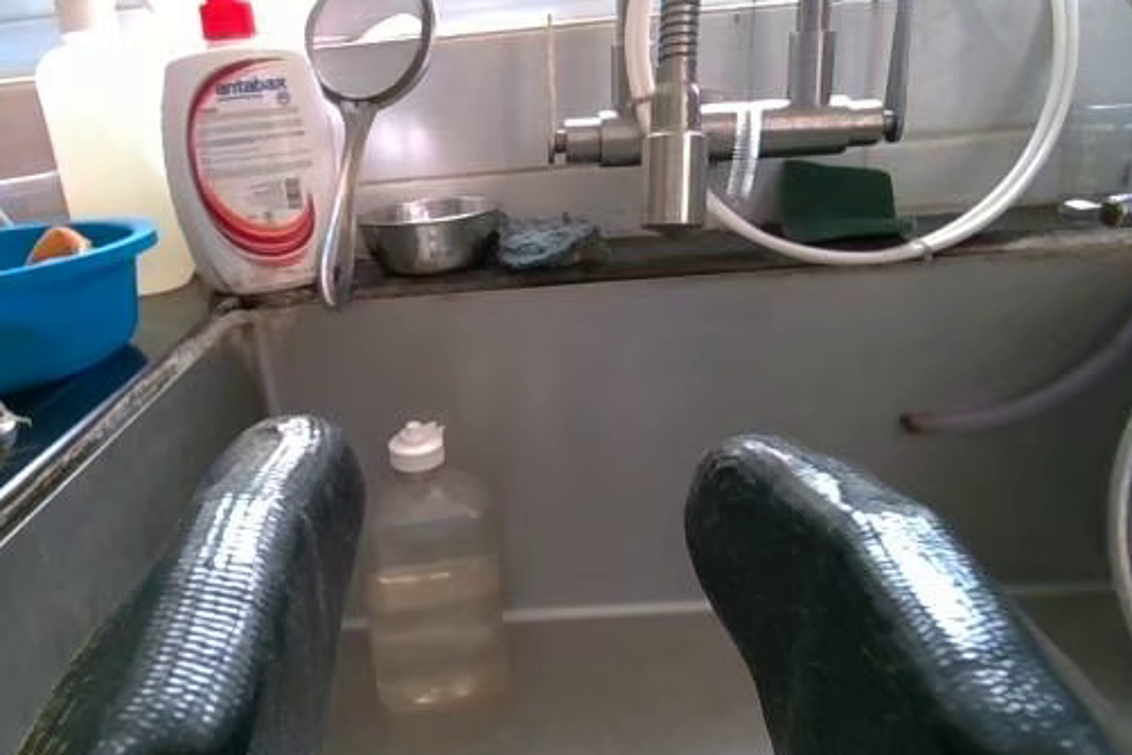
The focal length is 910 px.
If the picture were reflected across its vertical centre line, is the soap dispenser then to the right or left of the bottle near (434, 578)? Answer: Right.
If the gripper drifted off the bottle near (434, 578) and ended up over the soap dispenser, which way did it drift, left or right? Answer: Left.
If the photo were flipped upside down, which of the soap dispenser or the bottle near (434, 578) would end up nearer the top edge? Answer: The bottle.
